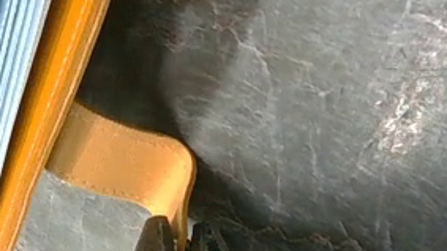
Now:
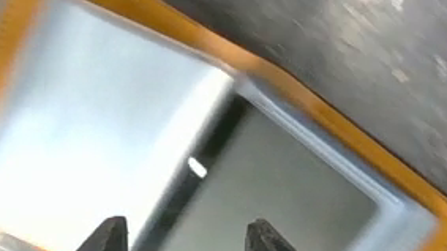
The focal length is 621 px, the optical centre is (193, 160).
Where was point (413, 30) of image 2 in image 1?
out of view
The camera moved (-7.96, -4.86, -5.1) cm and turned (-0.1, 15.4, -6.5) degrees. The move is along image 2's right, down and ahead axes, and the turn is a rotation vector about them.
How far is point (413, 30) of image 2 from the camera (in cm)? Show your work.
Same point in image 1: out of view, so can't triangulate
Depth by eye ≈ 17.0 cm
